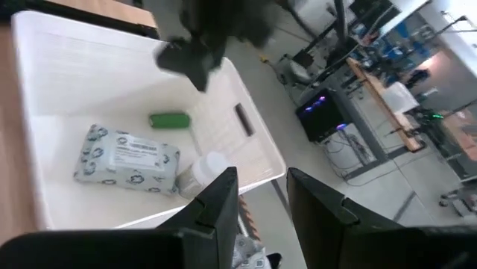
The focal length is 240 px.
how far forward along the gripper's pointing direction is the white bottle relative to the finger tips
Answer in inches.
=> 12.6
Lateral offset direction of the white bottle relative to the TCP: left or right?
=> left
